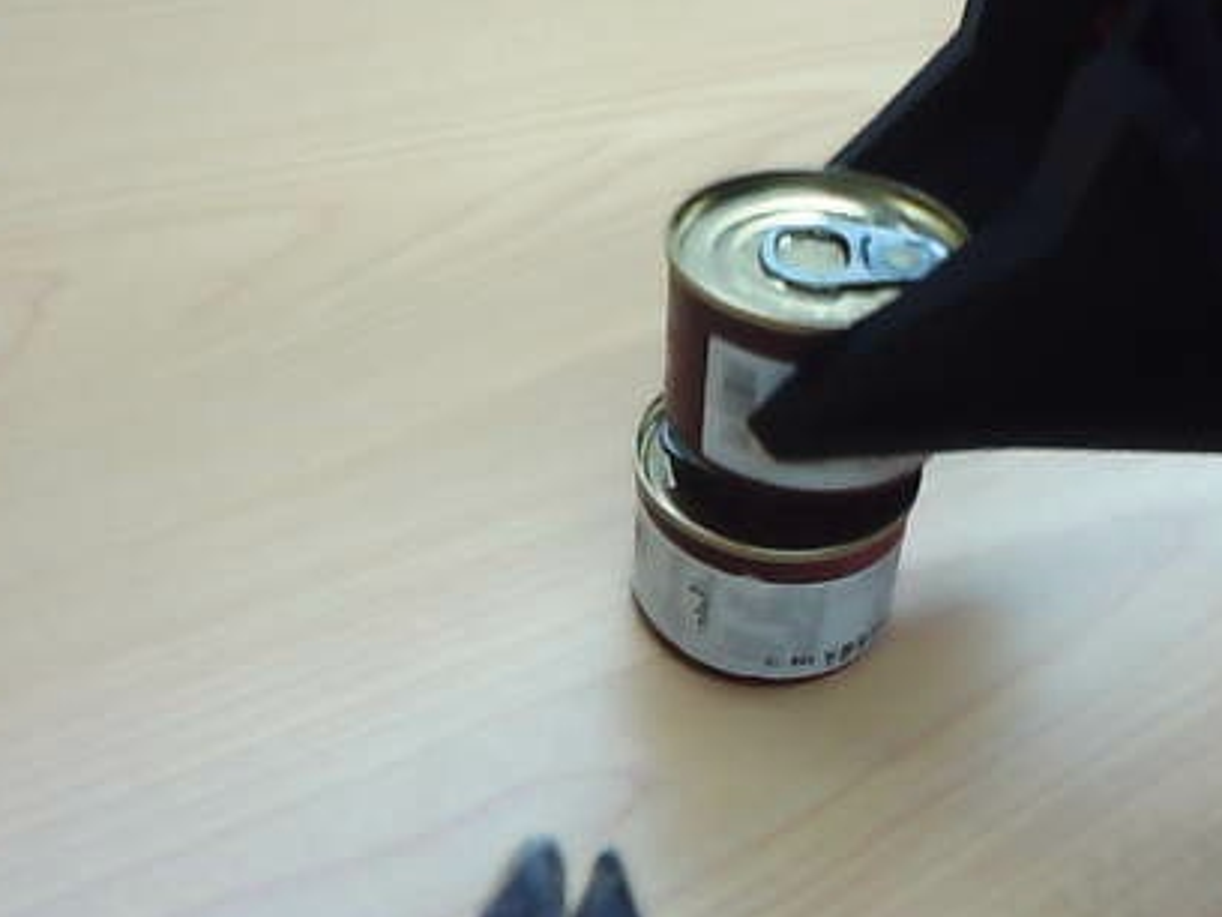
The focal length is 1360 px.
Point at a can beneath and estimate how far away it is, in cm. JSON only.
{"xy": [756, 609], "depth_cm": 24.6}
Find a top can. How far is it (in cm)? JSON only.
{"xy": [810, 250], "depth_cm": 23.4}
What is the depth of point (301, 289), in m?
0.357
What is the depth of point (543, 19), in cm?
49.8
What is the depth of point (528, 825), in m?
0.236
